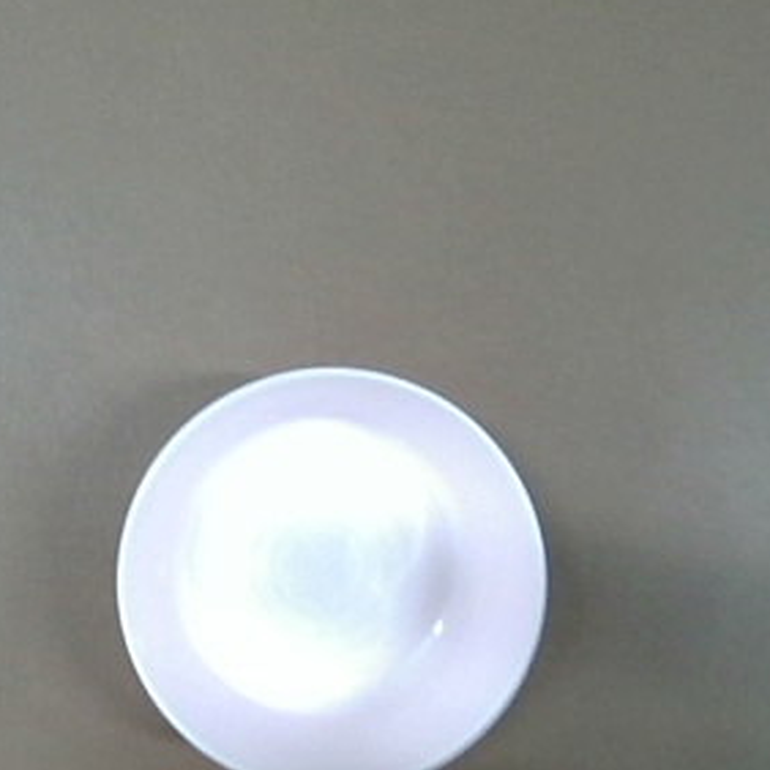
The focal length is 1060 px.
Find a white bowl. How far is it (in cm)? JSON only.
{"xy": [334, 577], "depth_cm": 33.5}
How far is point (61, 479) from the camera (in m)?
0.335
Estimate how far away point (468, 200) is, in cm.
33.1
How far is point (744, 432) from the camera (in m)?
0.337
